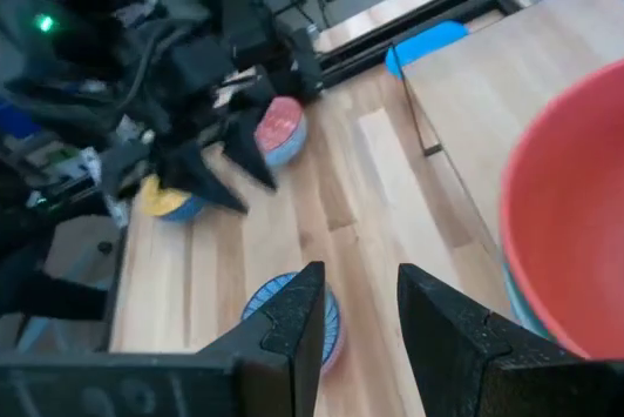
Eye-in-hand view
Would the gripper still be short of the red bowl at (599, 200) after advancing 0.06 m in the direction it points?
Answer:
Yes.
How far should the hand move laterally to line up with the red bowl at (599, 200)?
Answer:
To be in line with the red bowl at (599, 200), the fingertips should slide 0.126 m to the right.
